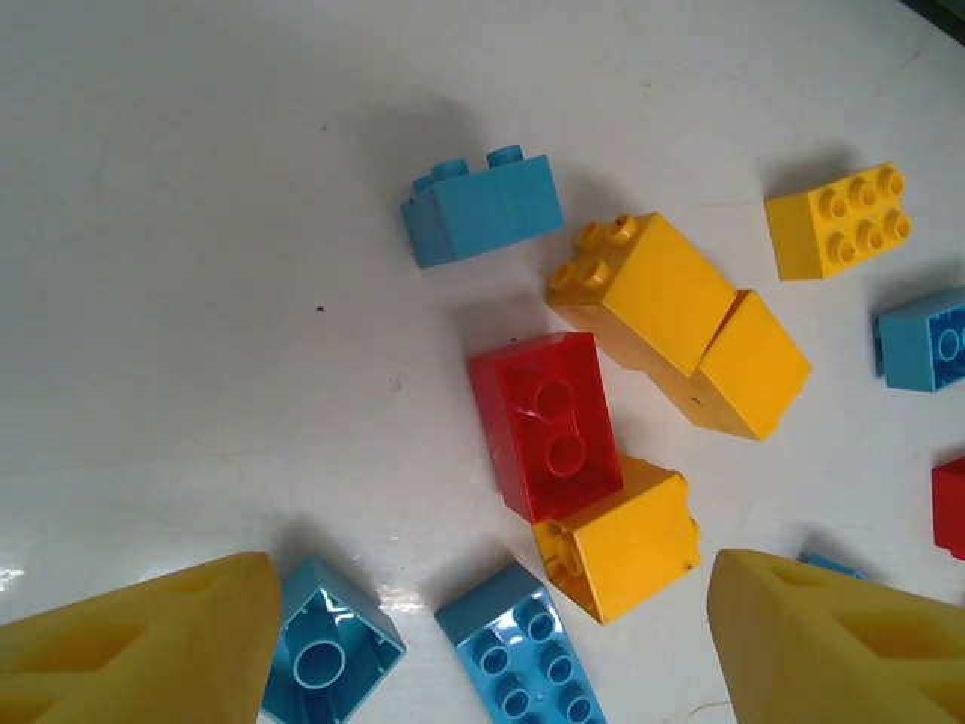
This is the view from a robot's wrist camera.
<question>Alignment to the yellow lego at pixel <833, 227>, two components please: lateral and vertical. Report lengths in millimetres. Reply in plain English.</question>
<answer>The offset is 123 millimetres right and 24 millimetres up.</answer>
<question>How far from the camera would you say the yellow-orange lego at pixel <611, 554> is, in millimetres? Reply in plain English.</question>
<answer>Approximately 168 millimetres.</answer>
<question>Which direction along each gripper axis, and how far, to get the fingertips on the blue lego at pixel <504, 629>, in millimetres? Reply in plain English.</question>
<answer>Move 4 millimetres right, 71 millimetres down and 51 millimetres forward.</answer>
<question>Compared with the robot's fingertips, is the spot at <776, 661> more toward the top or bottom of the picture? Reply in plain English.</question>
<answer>The spot at <776, 661> is nearer the bottom of the picture than the robot's fingertips.</answer>
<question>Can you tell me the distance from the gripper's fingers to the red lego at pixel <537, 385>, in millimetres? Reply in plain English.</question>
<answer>About 78 millimetres from the red lego at pixel <537, 385>.</answer>
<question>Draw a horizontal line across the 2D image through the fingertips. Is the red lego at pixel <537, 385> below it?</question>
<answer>No.</answer>
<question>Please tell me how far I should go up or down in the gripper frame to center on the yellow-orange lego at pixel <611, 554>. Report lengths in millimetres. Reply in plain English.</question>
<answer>The TCP, moving up or down in the gripper's own frame to center on the yellow-orange lego at pixel <611, 554>, needs to go 50 millimetres down.</answer>
